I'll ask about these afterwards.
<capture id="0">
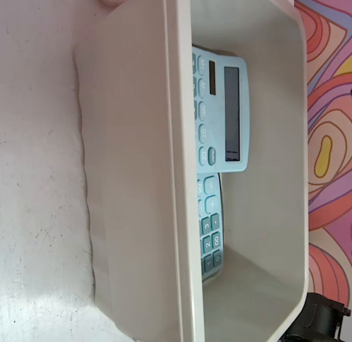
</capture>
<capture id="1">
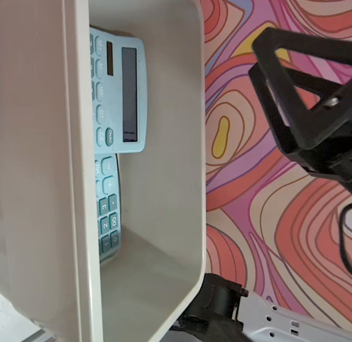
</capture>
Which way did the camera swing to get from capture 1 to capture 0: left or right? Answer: Left
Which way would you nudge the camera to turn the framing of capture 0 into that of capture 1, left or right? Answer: Right
